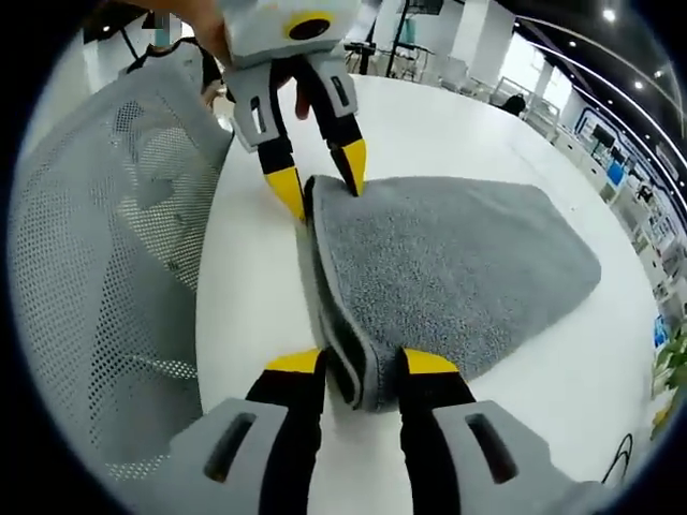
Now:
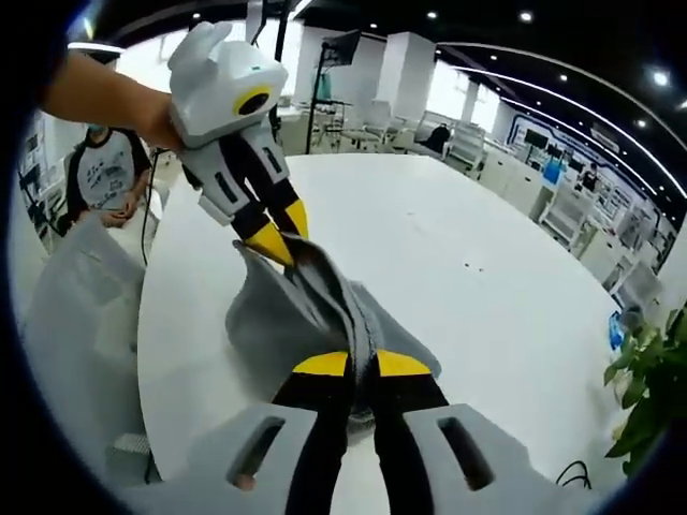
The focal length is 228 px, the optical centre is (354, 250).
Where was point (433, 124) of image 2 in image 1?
[507, 93]
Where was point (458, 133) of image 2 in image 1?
[532, 107]
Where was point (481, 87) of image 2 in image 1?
[555, 70]
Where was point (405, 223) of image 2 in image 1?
[520, 157]
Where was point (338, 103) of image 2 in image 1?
[421, 49]
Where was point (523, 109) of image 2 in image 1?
[593, 104]
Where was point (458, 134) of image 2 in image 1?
[532, 108]
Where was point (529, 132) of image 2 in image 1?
[598, 128]
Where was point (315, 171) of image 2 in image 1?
[422, 92]
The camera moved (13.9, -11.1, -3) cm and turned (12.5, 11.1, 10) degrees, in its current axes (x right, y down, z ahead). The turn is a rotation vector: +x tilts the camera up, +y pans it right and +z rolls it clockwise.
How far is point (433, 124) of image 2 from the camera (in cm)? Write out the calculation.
Match in image 1: (507, 93)
Lens distortion: too large to triangulate
Estimated depth ≈ 257.0 cm
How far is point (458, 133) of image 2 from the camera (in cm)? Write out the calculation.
Match in image 1: (532, 107)
Lens distortion: too large to triangulate
Estimated depth ≈ 239.2 cm
